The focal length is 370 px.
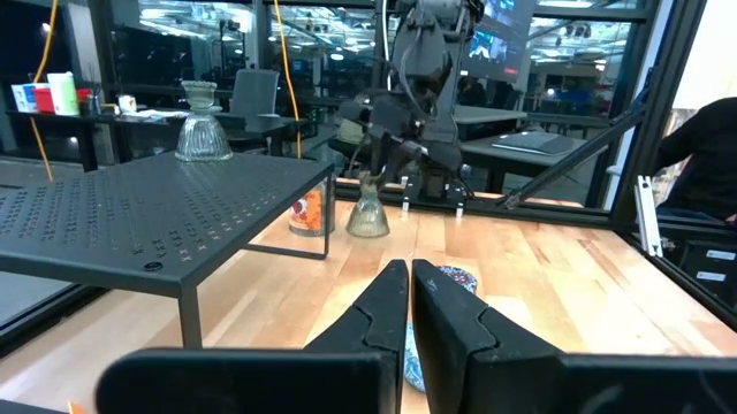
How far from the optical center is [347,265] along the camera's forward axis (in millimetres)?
516

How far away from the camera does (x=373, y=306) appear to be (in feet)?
0.242

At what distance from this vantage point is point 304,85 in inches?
126.65

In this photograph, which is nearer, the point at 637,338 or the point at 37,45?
the point at 637,338

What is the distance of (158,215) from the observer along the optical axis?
0.920 feet

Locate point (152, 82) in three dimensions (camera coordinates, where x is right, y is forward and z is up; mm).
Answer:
(-1877, 3162, 1105)

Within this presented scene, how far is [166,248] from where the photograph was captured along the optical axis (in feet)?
0.750

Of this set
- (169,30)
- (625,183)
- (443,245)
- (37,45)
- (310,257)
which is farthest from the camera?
(169,30)

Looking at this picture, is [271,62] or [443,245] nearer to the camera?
[443,245]

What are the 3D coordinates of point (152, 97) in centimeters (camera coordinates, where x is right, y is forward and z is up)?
(-183.4, 309.1, 95.5)

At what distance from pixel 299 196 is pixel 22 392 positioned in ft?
0.877

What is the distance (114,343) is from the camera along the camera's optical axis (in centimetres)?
34.2

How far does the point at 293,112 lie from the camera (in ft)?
10.174

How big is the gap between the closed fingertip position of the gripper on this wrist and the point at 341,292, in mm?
354

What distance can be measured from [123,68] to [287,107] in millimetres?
1420

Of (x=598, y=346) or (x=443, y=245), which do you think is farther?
(x=443, y=245)

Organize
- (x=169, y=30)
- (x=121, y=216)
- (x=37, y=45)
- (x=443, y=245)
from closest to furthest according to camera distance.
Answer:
(x=121, y=216) → (x=443, y=245) → (x=37, y=45) → (x=169, y=30)

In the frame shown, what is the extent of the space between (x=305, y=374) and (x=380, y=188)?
1.745 feet

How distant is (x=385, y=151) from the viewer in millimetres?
538

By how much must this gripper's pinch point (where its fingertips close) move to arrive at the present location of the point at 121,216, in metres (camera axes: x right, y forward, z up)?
(-0.195, 0.163, 0.015)

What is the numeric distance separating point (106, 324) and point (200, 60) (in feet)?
10.990

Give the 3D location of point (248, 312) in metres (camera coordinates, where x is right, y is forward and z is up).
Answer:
(-0.133, 0.401, -0.109)

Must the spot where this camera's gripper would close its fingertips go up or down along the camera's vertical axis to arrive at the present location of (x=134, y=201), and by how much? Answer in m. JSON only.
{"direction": "up", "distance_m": 0.027}

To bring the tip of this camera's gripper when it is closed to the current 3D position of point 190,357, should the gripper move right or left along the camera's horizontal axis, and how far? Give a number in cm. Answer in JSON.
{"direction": "left", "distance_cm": 2.7}

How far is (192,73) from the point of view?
10.421 feet

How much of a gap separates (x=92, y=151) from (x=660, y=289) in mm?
3100

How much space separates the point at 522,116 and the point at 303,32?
7.364 ft
